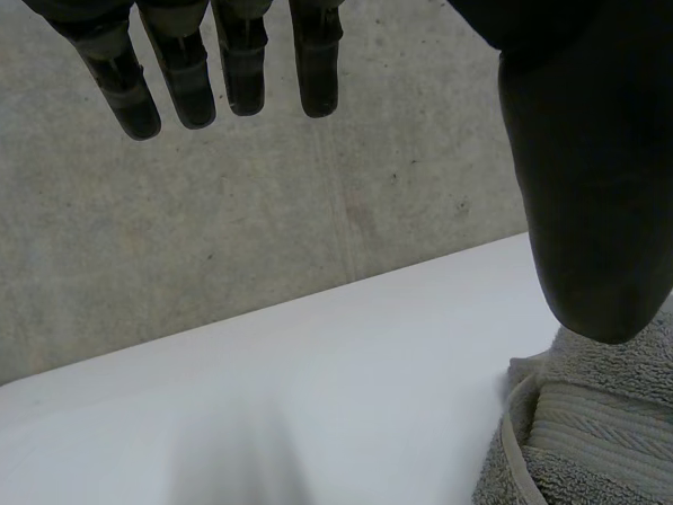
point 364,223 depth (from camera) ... 71.0 cm
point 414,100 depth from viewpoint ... 68.8 cm
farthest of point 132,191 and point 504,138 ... Point 504,138
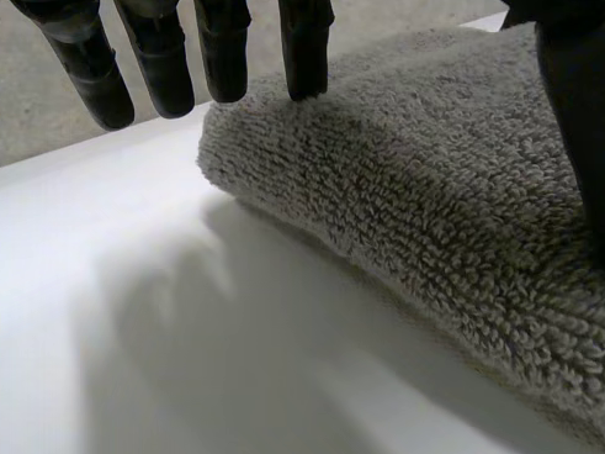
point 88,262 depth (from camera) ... 34.4 cm
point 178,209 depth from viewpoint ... 39.8 cm
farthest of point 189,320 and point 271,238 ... Point 271,238
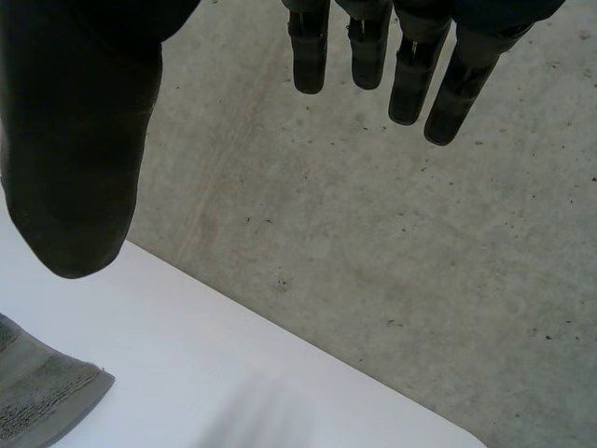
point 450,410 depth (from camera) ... 63.4 cm
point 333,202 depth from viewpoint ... 65.2 cm
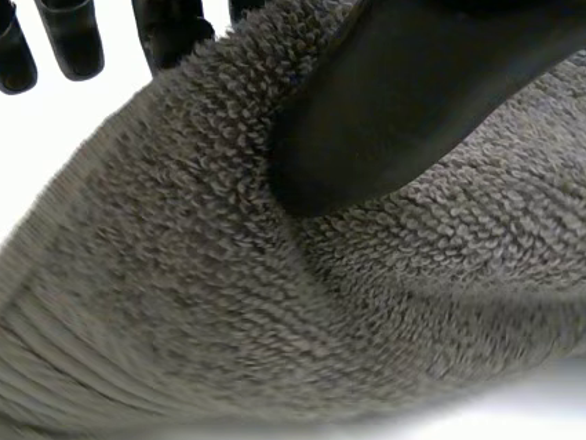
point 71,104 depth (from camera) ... 40.8 cm
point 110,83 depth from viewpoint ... 42.8 cm
